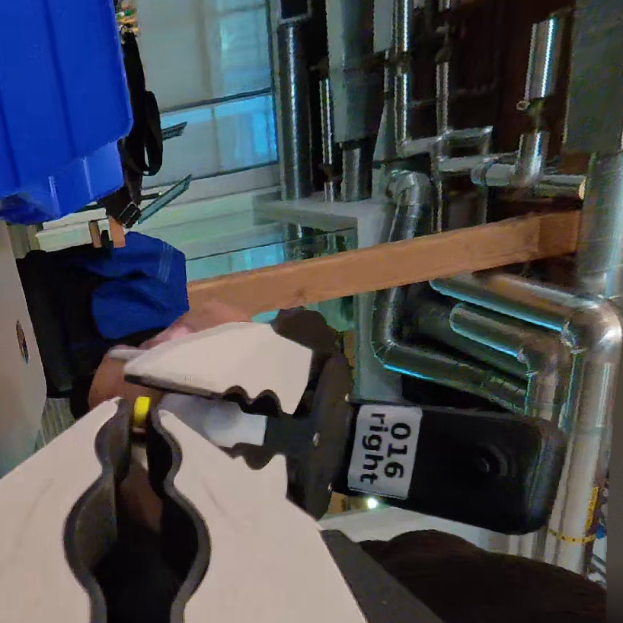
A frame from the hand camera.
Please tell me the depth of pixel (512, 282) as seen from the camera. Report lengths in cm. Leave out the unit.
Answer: 315.3
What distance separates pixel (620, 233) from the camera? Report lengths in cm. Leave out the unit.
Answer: 289.3
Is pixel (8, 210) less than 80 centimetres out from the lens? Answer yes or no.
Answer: yes
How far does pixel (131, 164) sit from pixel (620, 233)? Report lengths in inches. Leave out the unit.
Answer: 80.6
